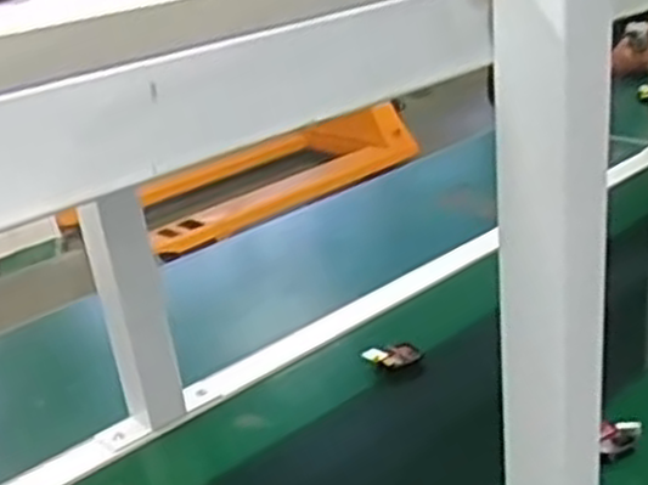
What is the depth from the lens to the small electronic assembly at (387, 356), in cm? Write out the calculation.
Edge pixels: (362, 359), (421, 351)
Real span parallel to the image plane ≈ 5.9 cm
Apparent span = √((421 - 362)² + (359 - 351)²) = 60 px
Focal length ≈ 930 px
Depth = focal length × real span / apparent span = 930 × 5.9 / 60 = 91.5 cm
